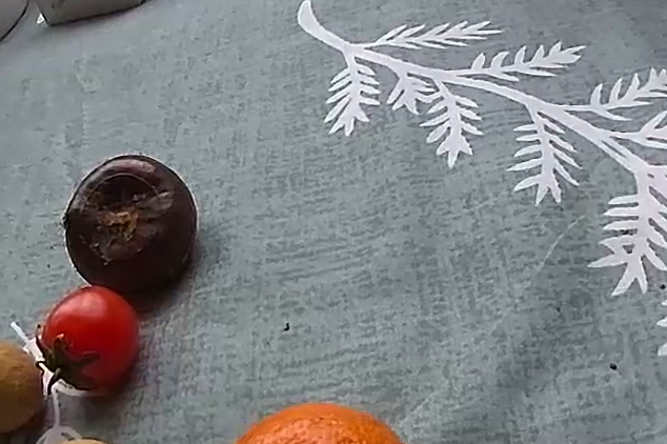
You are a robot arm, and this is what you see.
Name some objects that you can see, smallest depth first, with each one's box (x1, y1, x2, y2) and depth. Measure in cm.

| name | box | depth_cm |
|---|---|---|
| red cherry tomato | [36, 286, 139, 392] | 16.1 |
| dark brown round fruit | [63, 155, 197, 297] | 18.3 |

